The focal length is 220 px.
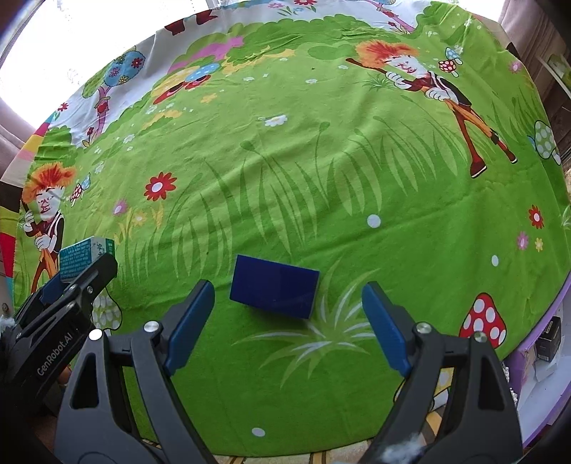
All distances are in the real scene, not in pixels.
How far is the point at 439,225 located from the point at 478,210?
0.163 ft

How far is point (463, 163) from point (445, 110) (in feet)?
0.25

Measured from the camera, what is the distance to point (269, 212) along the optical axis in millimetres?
158

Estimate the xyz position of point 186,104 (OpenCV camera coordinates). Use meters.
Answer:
(-0.129, -0.147, 0.226)

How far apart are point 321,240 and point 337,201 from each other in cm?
3.1

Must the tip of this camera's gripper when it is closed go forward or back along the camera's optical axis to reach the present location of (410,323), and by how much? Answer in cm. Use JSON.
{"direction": "back", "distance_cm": 5.5}

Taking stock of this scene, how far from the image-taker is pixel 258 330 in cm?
13.1

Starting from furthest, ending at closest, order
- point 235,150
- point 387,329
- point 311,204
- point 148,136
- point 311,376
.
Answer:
point 148,136 > point 235,150 > point 311,204 > point 311,376 > point 387,329

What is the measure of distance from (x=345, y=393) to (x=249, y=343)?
0.242 feet

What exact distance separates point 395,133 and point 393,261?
0.12 meters

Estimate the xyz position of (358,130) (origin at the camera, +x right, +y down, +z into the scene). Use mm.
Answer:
(61, -80, 175)

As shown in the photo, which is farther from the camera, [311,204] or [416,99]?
[416,99]

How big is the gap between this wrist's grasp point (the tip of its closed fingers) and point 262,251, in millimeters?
32

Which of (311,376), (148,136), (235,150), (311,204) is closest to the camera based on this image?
(311,376)

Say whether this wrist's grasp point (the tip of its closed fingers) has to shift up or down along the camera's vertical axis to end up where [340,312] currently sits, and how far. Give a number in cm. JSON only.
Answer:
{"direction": "down", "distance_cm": 2.1}

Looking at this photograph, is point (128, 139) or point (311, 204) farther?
point (128, 139)

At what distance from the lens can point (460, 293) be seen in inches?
4.69

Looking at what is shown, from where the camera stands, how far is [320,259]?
0.467 ft

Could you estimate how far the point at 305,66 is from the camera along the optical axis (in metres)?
0.22

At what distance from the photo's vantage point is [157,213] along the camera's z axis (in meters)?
0.17

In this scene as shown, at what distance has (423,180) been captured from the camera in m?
0.15

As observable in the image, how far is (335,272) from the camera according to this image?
0.14 m

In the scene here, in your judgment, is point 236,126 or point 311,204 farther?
point 236,126

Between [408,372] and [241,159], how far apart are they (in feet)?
0.60

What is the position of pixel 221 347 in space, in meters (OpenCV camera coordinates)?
(-0.047, 0.087, 0.129)

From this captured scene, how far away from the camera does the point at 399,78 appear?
201mm

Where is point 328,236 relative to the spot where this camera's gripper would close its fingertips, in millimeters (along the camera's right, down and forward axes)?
(25, -26, 18)
